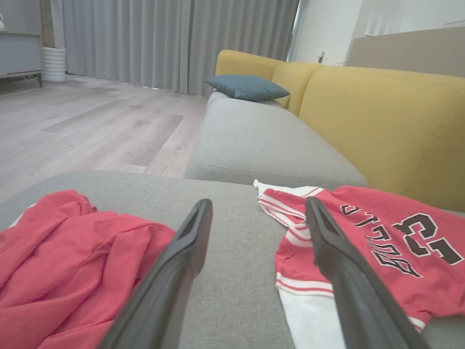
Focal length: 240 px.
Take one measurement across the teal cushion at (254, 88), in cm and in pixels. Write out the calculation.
Actual size ≈ 64.3 cm
Opposite edges: (206, 80), (289, 94)
Size in the image = √((289 - 206)² + (94 - 80)²) = 84 px
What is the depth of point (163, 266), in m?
0.070
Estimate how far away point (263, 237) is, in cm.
32.4
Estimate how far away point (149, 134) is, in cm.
166.9
